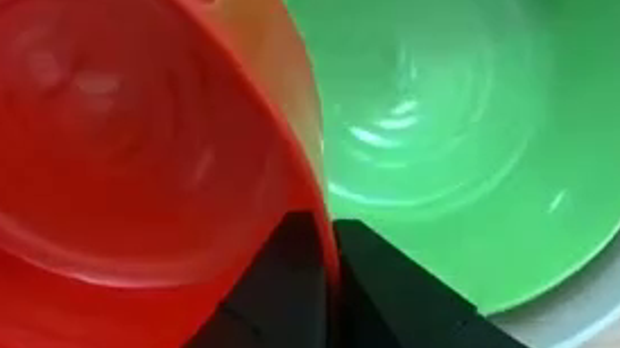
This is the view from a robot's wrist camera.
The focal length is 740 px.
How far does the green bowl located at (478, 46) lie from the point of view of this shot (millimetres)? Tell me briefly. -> It's about 235 mm away.
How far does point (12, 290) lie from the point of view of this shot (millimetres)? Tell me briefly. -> It's about 137 mm away.
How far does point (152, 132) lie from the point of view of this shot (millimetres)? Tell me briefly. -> It's about 131 mm away.
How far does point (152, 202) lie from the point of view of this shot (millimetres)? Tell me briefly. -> It's about 136 mm away.
